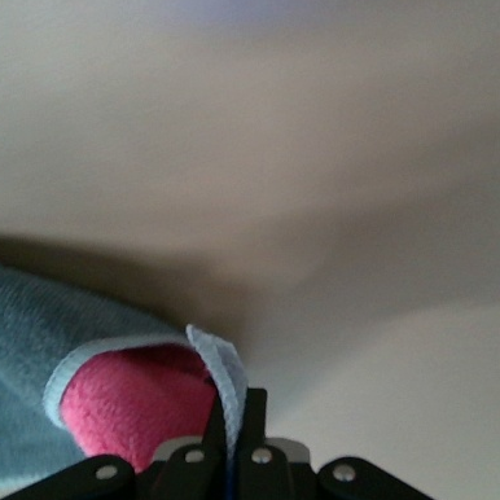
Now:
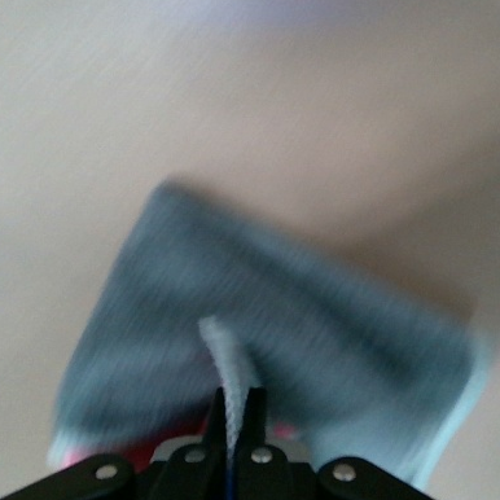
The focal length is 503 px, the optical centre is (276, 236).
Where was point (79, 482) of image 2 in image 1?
on the gripper
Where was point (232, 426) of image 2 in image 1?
on the gripper
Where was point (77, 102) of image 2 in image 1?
out of view
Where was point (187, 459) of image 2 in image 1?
on the gripper
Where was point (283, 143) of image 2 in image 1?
out of view
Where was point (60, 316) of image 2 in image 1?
out of view
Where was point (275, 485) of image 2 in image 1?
on the gripper
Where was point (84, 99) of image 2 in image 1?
out of view
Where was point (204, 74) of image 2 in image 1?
out of view
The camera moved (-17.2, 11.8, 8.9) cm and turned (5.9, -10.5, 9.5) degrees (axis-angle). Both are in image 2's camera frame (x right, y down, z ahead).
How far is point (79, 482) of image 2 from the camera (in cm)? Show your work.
Same point in image 1: it moves with the camera, so can't triangulate
Estimated depth ≈ 10.6 cm
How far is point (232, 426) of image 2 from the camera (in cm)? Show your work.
Same point in image 1: it moves with the camera, so can't triangulate
Estimated depth ≈ 13.4 cm
